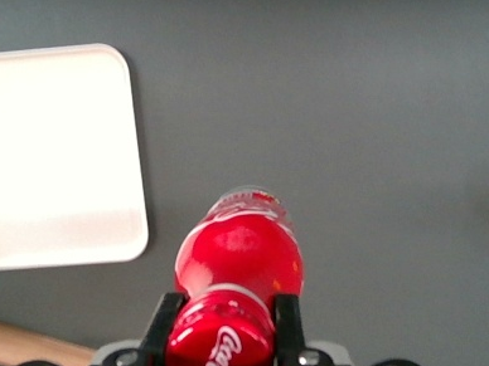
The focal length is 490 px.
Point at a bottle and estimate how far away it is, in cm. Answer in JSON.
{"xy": [238, 259], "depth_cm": 16.2}
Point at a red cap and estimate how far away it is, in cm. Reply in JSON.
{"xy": [218, 357], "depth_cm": 11.9}
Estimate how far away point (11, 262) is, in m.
0.618
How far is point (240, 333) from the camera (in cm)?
11.9
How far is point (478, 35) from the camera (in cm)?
57.5
